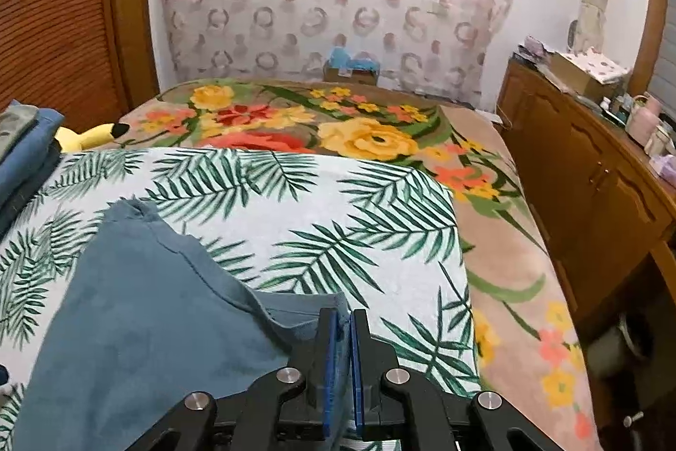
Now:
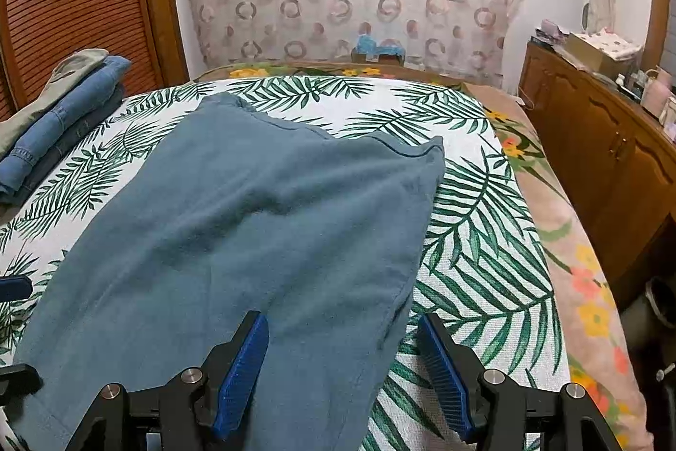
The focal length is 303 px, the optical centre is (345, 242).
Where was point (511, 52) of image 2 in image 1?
[491, 68]
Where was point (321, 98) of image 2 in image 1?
[251, 198]
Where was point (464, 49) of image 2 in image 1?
[442, 65]
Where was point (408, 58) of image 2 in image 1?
[382, 72]
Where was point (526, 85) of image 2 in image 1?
[505, 103]
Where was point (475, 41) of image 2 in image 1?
[454, 57]
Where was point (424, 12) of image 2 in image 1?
[403, 25]
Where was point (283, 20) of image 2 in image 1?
[256, 30]
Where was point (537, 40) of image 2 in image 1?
[519, 57]
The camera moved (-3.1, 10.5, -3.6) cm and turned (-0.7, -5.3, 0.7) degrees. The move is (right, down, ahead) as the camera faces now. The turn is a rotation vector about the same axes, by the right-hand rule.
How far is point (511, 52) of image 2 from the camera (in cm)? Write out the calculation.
Match in image 1: (491, 68)
Lens distortion: too large to triangulate
Depth by eye ≈ 141.3 cm
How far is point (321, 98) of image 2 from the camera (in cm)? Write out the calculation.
Match in image 1: (251, 198)
Lens distortion: too large to triangulate
Depth by eye ≈ 26.9 cm
